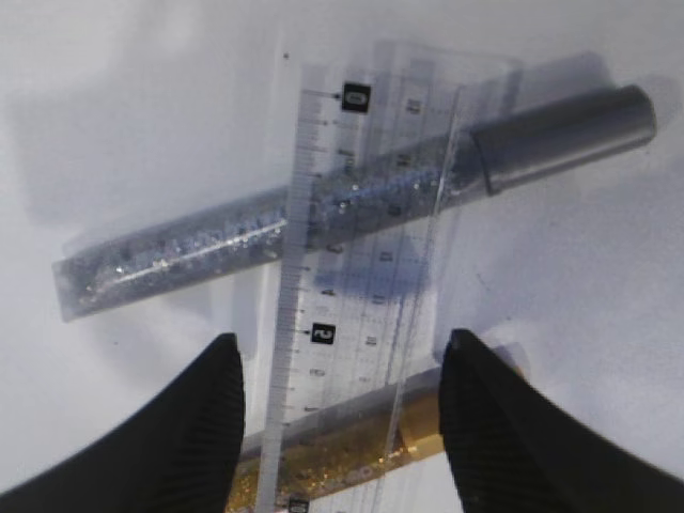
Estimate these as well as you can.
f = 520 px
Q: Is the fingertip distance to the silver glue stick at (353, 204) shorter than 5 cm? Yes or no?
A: Yes.
